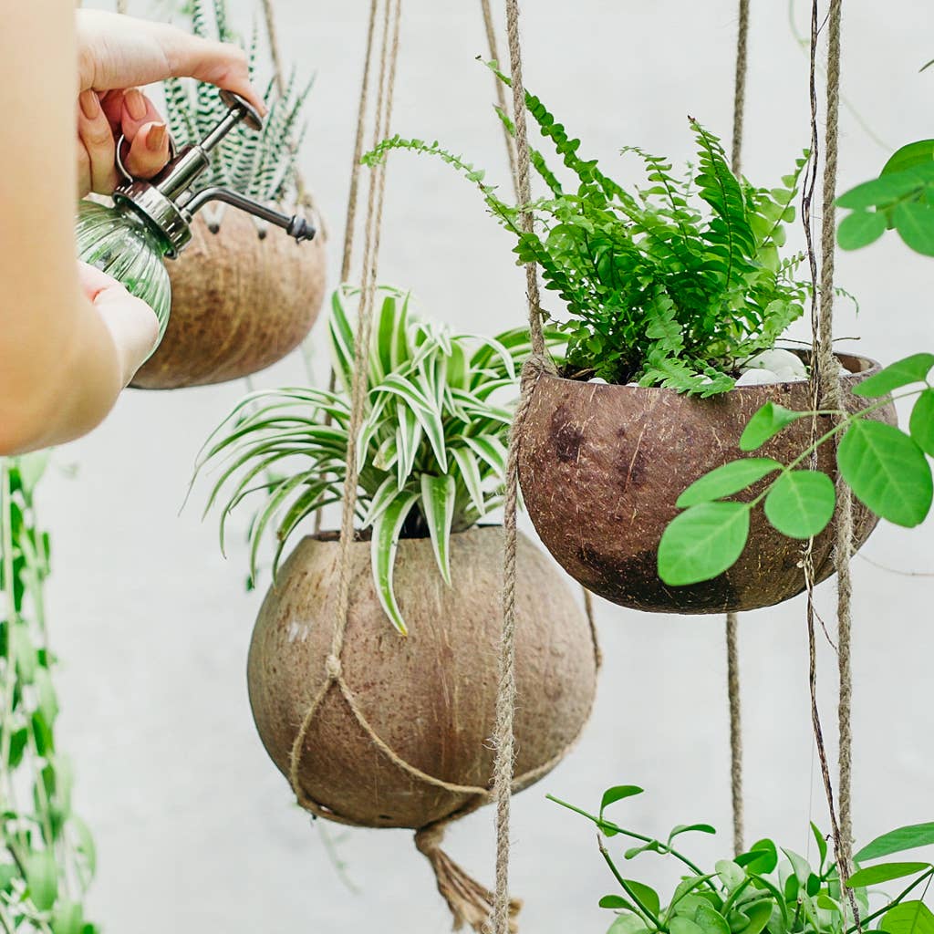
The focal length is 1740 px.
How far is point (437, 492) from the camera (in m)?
0.774
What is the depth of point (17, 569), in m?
1.000
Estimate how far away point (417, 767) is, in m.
0.742
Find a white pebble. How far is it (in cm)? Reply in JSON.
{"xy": [778, 364], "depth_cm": 62.0}
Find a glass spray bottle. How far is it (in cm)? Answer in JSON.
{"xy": [165, 216], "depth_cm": 66.0}
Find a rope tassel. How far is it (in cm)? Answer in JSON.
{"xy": [460, 885], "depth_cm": 82.3}
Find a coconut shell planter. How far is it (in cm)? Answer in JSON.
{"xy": [643, 478], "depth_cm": 58.3}
